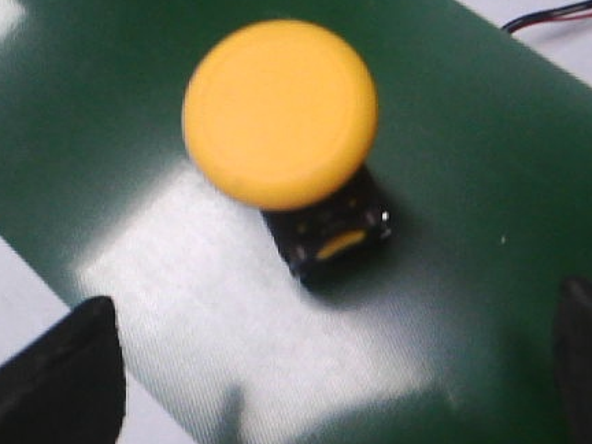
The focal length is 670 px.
Lining my fingers up with the yellow button located at column 281, row 99 takes a sideways move of 0.4 in left.
Aligning the fingers with the yellow button located at column 281, row 99, as seen in the wrist camera, takes a vertical move of 1.8 in up.
